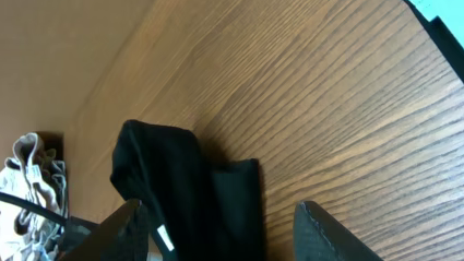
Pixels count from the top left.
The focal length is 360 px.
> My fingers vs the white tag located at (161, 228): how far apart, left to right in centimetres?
Left 6 cm.
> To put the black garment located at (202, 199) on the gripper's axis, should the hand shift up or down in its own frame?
Down.
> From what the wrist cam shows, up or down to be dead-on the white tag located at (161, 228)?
Down.
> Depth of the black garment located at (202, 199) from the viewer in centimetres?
38 cm.
